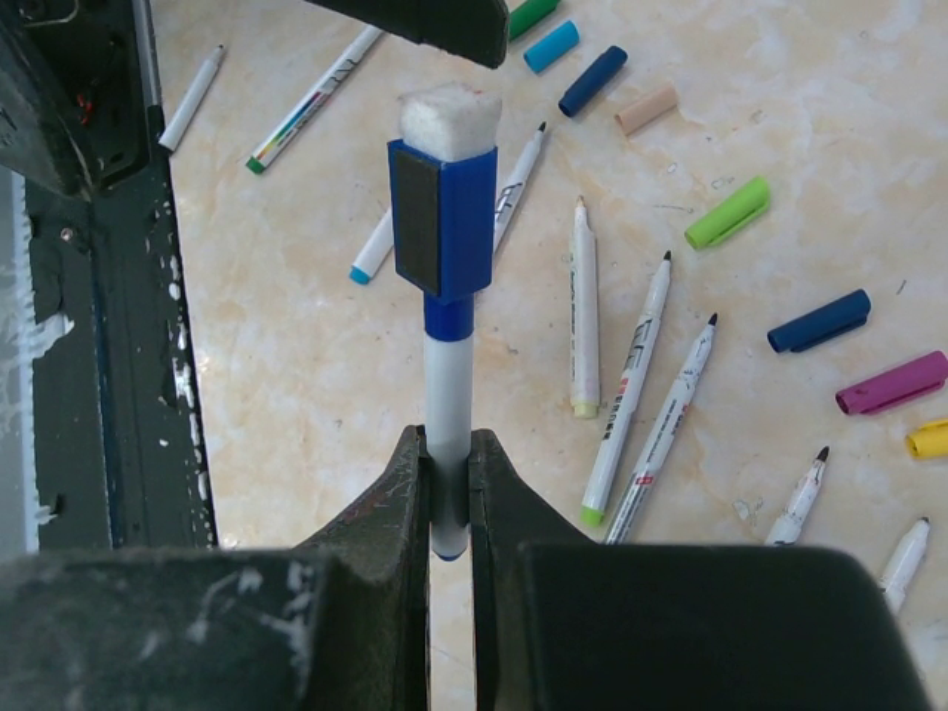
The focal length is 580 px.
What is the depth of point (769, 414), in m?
0.255
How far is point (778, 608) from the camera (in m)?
0.032
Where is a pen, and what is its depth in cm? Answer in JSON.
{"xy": [788, 526], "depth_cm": 23.7}
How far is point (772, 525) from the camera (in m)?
0.246
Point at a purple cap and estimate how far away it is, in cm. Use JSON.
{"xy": [916, 378], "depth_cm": 23.4}
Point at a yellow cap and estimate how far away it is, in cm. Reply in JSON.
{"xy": [926, 443], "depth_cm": 22.8}
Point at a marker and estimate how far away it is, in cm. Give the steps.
Position in the image: (649, 322)
Endpoints: (588, 523), (670, 252)
Apparent span = sqrt((670 - 588)**2 + (523 - 252)**2) = 283 px
Actual span ~ 13.3 cm
Depth = focal length * actual span / apparent span = 580 * 13.3 / 283 = 27.3 cm
